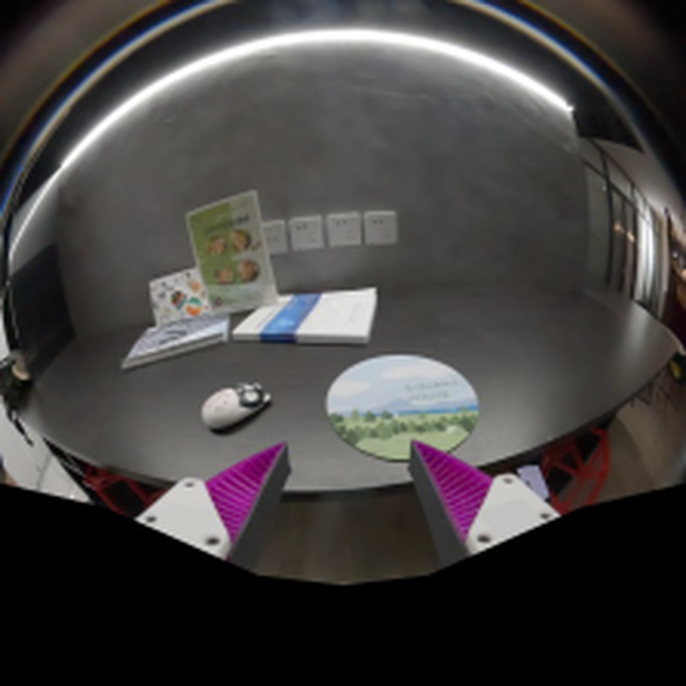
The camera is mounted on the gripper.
Prompt: How far off is the spot at (277, 537) from the spot at (307, 267)? (in millimetres)
Response: Roughly 1164 mm.

Prompt: Check whether the distance from the camera to the spot at (307, 267) exceeds 1300 mm.
Response: No.

Prompt: which one is more distant the spot at (151, 310) or the spot at (283, 516)
Response: The spot at (283, 516).

Prompt: In this picture, how far from the camera is the spot at (522, 237)? (in millimetres)
Response: Roughly 717 mm.

Prompt: I want to know how far the spot at (362, 516) is from the camera. (in millimetres)
Response: Roughly 1067 mm.

